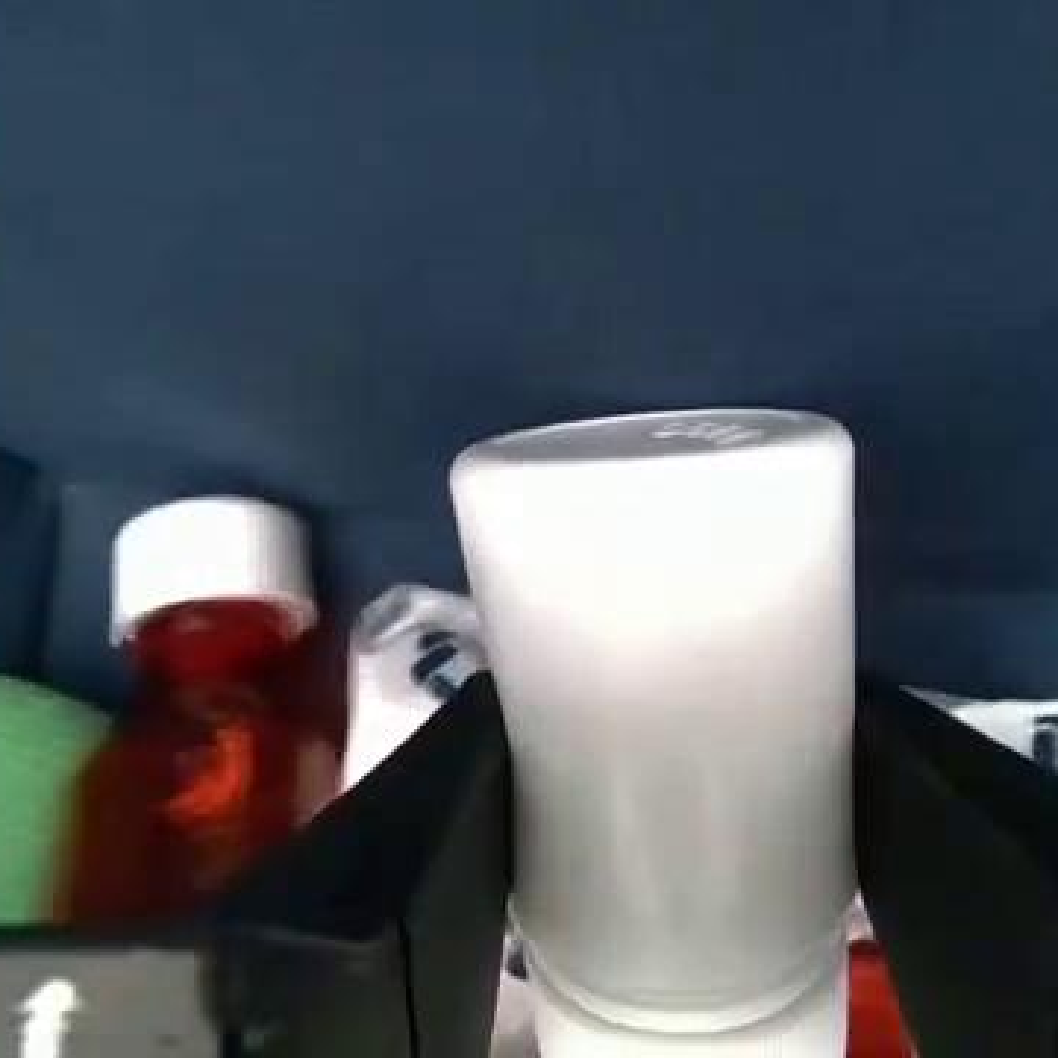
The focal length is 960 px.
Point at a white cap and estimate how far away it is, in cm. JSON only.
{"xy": [213, 545], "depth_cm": 14.0}
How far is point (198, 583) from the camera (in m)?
0.140
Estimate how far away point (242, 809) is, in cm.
13.4
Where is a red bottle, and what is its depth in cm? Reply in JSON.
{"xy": [213, 774], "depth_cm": 13.5}
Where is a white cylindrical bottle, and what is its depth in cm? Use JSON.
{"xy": [659, 533], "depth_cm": 8.1}
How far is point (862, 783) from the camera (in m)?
0.093
